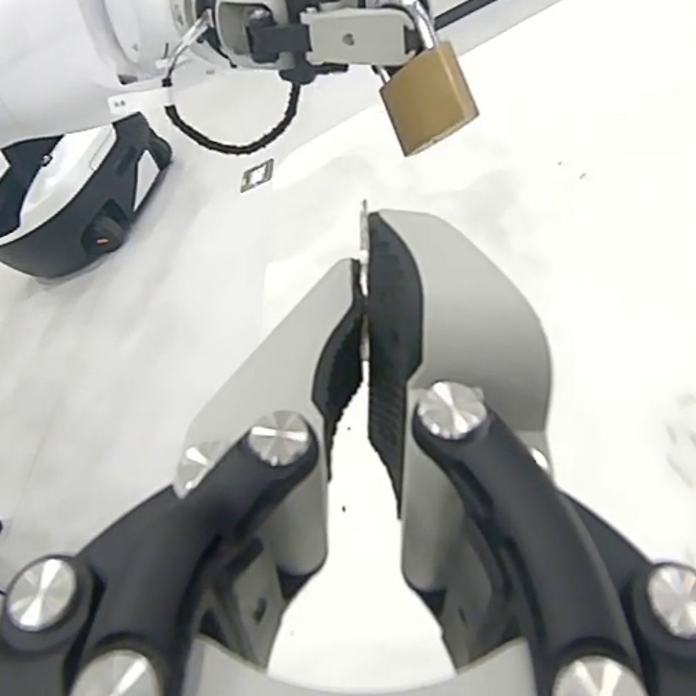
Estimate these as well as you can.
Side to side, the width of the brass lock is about 0.03 m.
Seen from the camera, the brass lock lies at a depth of 0.27 m.
